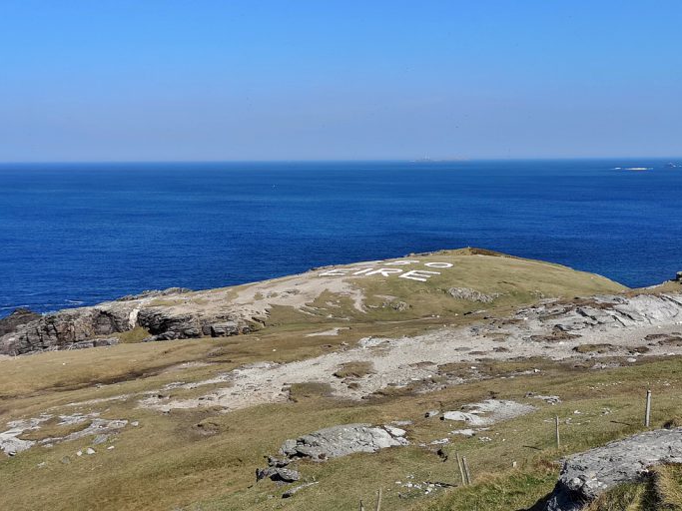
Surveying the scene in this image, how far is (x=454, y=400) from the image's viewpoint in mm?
44724

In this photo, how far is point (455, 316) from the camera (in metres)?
77.0

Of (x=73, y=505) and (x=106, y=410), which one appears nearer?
(x=73, y=505)

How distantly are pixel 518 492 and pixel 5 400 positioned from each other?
45911 mm

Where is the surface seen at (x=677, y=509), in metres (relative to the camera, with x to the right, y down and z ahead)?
(8.98, 6.79, 16.99)

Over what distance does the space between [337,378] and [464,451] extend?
21483 millimetres

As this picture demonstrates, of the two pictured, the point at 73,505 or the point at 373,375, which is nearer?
the point at 73,505

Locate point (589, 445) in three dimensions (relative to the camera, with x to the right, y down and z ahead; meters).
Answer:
(11.53, 8.84, 29.58)

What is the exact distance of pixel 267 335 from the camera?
2862 inches

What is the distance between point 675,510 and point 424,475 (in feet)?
47.3

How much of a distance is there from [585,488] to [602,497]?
0.56 meters

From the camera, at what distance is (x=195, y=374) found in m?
57.1

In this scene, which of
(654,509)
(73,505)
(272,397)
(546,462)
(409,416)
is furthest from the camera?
(272,397)

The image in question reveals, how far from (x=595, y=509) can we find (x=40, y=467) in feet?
107

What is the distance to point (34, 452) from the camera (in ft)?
133

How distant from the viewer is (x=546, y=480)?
24318 millimetres

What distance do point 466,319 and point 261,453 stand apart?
4120 centimetres

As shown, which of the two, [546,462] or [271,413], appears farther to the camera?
[271,413]

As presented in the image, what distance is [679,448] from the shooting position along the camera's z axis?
20.8 m

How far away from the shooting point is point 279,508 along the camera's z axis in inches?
1128

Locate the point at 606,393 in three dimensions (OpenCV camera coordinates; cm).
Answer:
(1799, 939, 4320)

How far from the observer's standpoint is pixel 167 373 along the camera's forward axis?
5921cm

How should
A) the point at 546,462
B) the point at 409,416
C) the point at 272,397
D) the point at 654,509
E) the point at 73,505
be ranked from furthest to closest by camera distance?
1. the point at 272,397
2. the point at 409,416
3. the point at 73,505
4. the point at 546,462
5. the point at 654,509
